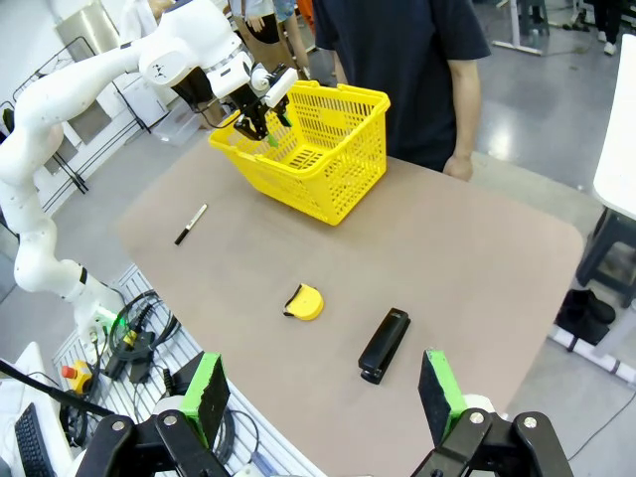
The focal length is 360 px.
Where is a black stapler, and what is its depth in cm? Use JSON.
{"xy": [374, 362], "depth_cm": 50.0}
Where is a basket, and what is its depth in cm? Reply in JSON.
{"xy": [328, 159], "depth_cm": 58.3}
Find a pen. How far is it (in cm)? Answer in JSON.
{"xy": [197, 216], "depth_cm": 91.8}
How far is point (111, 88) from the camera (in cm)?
361.0
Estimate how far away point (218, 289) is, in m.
0.745
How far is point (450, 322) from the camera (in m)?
0.541
